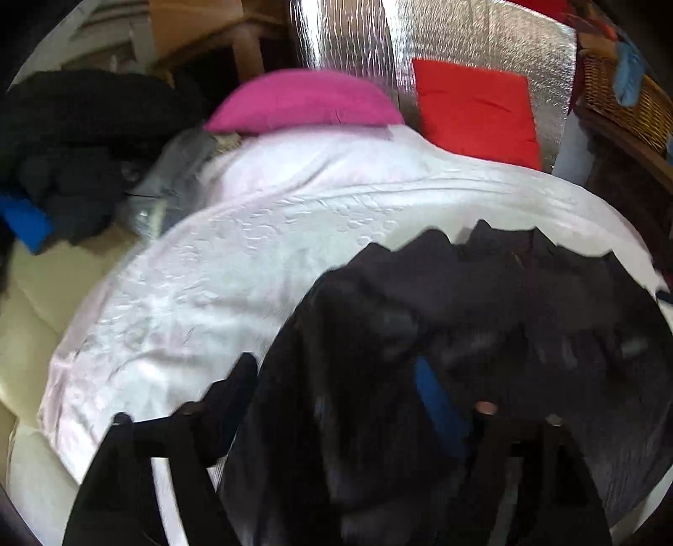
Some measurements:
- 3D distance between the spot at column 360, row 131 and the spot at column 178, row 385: 0.528 m
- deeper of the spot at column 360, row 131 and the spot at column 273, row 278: the spot at column 360, row 131
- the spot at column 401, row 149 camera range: 0.448 m
